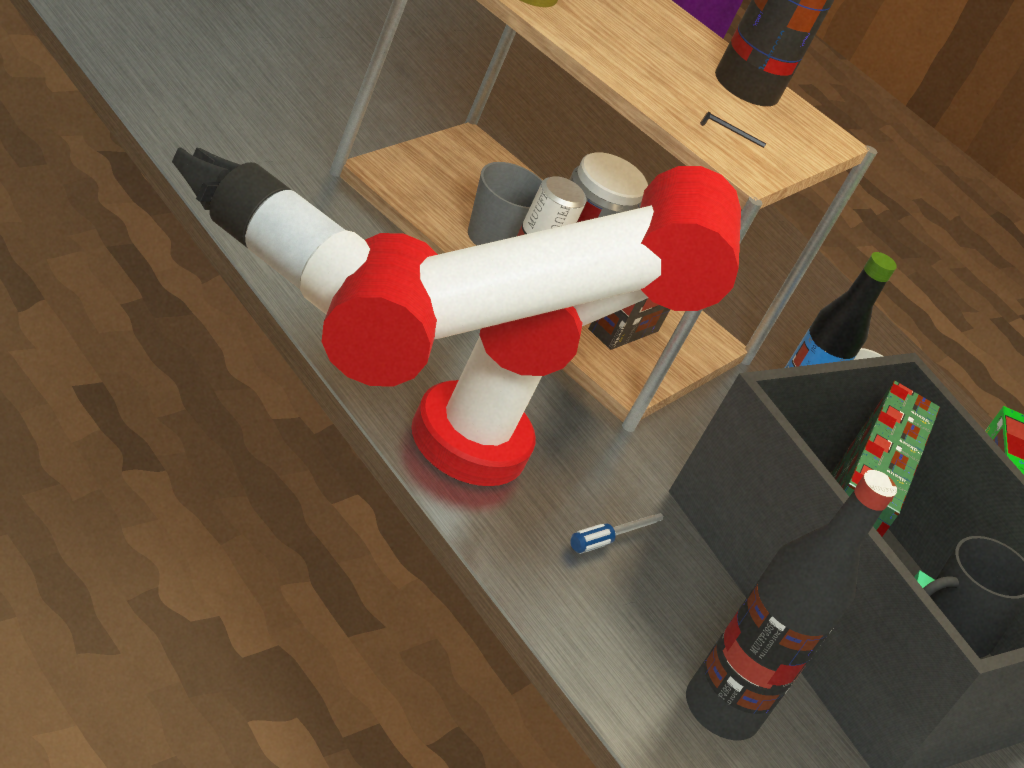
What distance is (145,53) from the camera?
81.34 inches

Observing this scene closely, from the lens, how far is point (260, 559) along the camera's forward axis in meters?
2.370

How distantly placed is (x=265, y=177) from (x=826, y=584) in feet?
1.977

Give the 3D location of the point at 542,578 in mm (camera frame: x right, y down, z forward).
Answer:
(29, 184, 1646)

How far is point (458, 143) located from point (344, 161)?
18.9 cm

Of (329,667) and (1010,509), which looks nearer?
(1010,509)

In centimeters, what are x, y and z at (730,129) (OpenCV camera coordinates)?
(22.3, -26.0, 177.6)

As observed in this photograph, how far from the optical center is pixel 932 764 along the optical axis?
1.628 meters

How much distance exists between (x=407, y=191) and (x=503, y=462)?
0.457 m

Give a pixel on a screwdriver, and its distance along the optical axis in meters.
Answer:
(606,533), 1.696 meters

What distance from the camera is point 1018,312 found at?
369.5cm

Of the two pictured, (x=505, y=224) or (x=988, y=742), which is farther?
(x=505, y=224)

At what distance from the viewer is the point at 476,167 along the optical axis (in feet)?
6.946

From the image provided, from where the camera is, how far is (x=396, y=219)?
198.9cm

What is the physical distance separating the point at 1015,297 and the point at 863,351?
6.107 ft

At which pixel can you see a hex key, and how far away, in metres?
(731, 128), 1.775 metres

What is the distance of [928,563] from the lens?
6.106ft

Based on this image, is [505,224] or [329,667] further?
[329,667]

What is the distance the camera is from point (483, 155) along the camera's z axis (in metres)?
2.144
